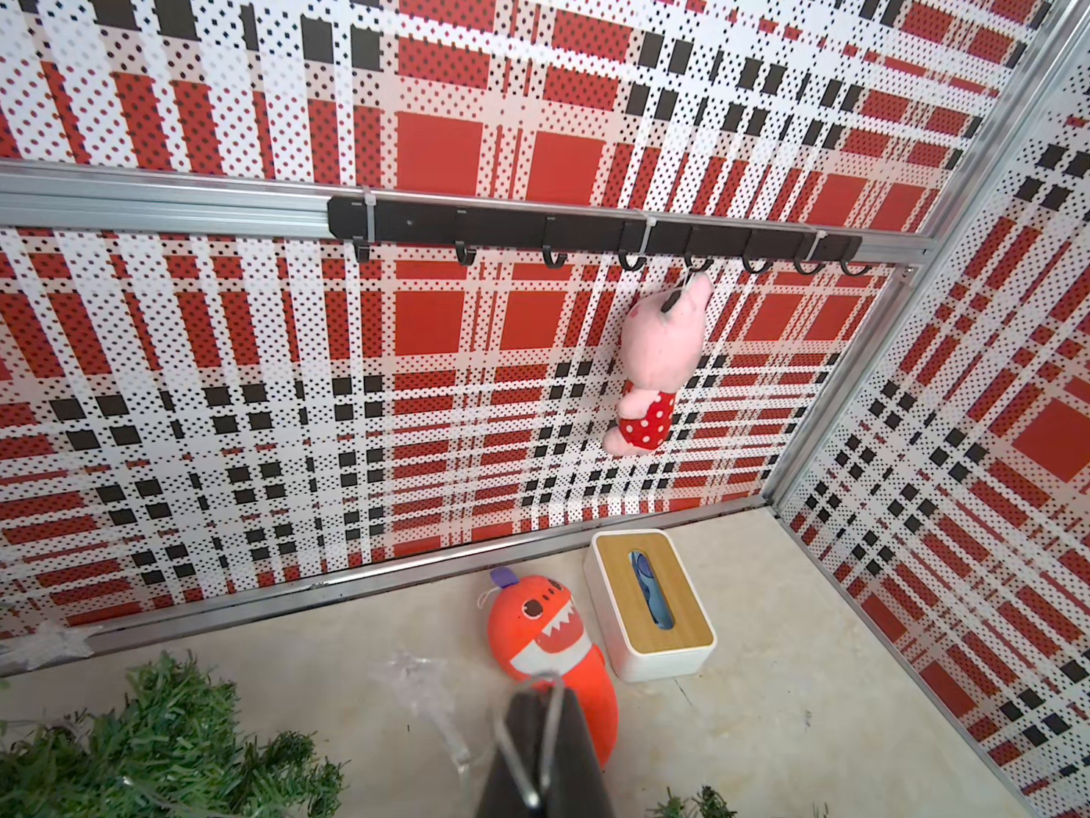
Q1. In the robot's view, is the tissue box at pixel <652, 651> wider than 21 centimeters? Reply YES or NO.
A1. NO.

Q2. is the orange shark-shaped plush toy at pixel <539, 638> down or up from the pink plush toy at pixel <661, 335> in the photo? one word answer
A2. Down.

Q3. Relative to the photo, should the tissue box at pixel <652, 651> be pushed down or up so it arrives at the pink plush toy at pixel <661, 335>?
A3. Up.

